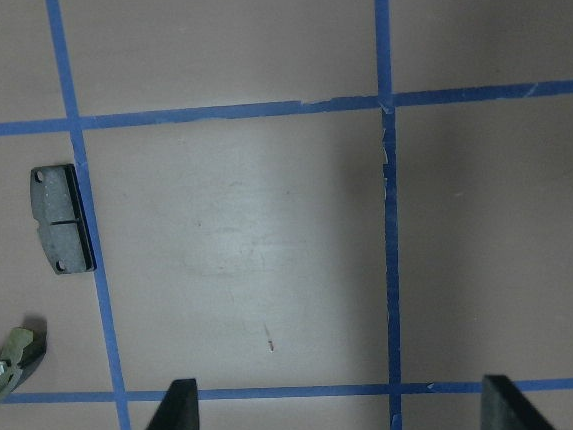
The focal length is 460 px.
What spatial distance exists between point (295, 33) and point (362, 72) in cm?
5.6

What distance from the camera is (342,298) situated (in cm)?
37.8

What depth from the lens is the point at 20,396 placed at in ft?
1.396

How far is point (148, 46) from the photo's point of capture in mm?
349

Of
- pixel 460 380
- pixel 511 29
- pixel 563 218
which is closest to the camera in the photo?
pixel 511 29

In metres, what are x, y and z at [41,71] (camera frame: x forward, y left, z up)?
(0.360, 0.187, 0.109)

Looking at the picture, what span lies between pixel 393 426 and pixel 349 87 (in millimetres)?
288

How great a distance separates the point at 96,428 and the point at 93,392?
0.037 meters

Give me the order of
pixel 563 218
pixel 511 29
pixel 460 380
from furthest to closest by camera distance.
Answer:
pixel 460 380 > pixel 563 218 > pixel 511 29

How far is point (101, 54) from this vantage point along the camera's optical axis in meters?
0.353

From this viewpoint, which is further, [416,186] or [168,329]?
[168,329]

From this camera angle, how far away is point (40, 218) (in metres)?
0.379

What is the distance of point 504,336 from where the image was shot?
373mm

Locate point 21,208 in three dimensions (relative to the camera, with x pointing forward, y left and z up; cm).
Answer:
(38.5, 21.7, 0.5)

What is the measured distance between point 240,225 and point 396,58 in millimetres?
173

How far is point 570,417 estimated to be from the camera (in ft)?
1.258

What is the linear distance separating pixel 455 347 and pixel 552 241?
4.50 inches

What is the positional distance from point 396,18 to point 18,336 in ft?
1.285

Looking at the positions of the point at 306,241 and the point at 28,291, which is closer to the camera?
the point at 306,241

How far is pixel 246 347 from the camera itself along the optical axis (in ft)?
1.298

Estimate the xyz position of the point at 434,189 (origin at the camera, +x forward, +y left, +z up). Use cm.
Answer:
(35.2, -11.3, 2.0)

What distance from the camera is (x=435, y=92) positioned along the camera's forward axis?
0.337m
